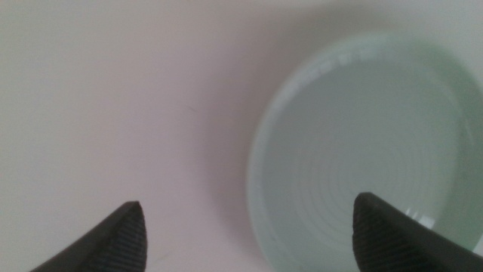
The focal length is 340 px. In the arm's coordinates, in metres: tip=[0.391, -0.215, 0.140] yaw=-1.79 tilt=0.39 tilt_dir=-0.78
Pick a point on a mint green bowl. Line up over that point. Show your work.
Mint green bowl: at (370, 143)
Going straight down, the gripper lands at: (216, 174)
Error right in the image ~ 0.108 m
Error up in the image ~ 0.014 m
Image right, in the arm's axes = (cos(yaw), sin(yaw)) = (cos(-1.79), sin(-1.79)) = (-0.217, -0.976)
Image up, in the arm's axes = (-sin(yaw), cos(yaw)) = (0.976, -0.217)
Move = error right * image right + error up * image up = 0.108 * (-0.217, -0.976) + 0.014 * (0.976, -0.217) = (-0.010, -0.108) m
Target = tip + move = (0.391, -0.215) + (-0.010, -0.108) = (0.381, -0.323) m
Distance to move = sqrt((-0.010)**2 + (-0.108)**2) = 0.108 m
Lined up before the move (within 0.02 m)? 0.108 >= 0.02, so no
